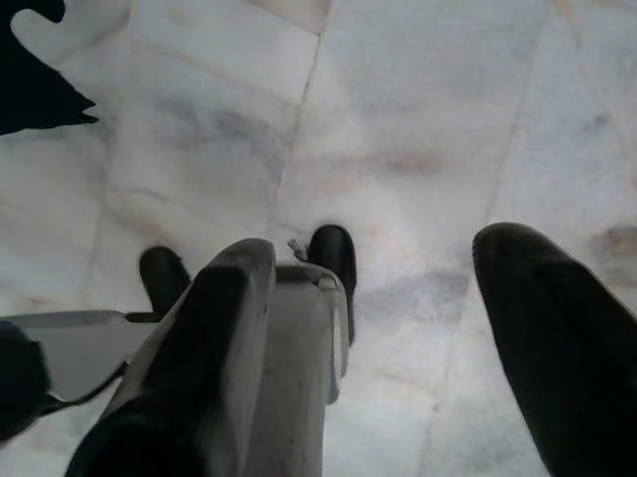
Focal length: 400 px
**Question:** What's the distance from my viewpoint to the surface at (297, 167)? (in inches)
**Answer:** 24.6

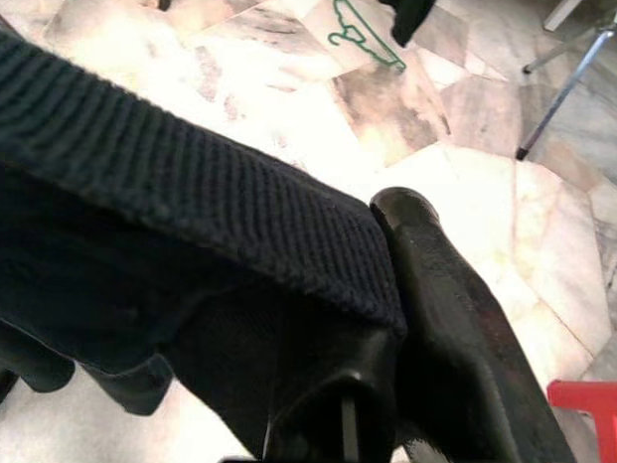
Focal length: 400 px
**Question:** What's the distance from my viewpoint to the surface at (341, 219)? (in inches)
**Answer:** 2.7

